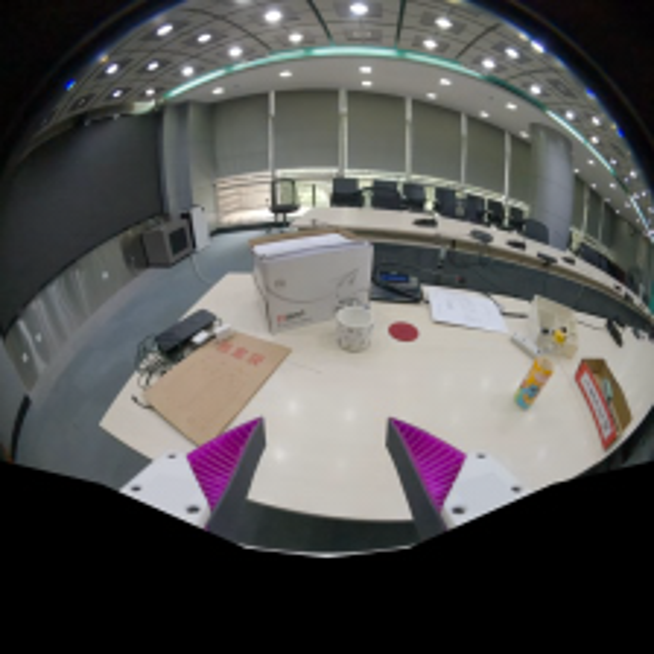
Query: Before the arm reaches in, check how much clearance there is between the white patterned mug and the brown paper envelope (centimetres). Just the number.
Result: 12.8
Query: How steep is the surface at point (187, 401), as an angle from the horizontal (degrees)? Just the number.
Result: 3
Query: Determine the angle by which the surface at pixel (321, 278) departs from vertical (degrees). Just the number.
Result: 0
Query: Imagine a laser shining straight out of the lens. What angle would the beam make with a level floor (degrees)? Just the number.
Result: 35
